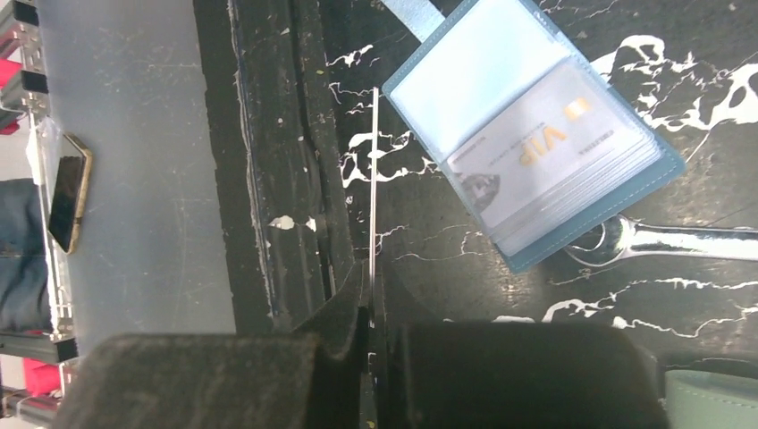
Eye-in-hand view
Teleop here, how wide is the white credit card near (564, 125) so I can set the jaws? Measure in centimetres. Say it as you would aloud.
five centimetres

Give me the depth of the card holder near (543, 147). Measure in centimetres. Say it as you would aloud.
twenty-one centimetres

